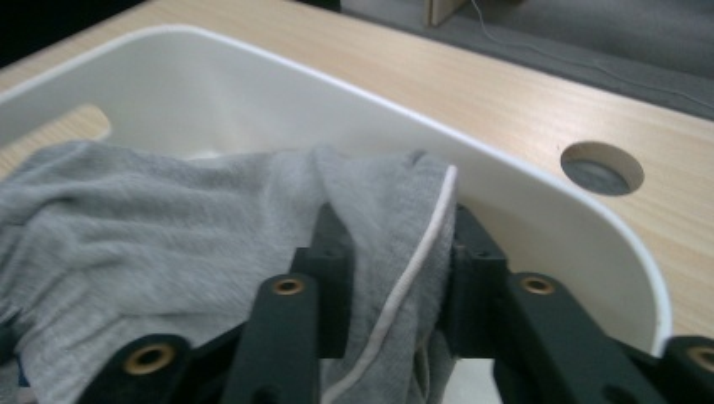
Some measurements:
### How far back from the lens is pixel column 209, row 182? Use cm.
roughly 15.0 cm

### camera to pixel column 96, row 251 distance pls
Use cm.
roughly 11.0 cm

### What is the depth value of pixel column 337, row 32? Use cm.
roughly 38.2 cm

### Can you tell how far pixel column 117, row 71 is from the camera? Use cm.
roughly 21.2 cm

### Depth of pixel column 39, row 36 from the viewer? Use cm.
roughly 68.8 cm

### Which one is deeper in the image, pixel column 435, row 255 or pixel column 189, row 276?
pixel column 189, row 276

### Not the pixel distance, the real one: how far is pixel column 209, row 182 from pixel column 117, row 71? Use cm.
roughly 12.1 cm

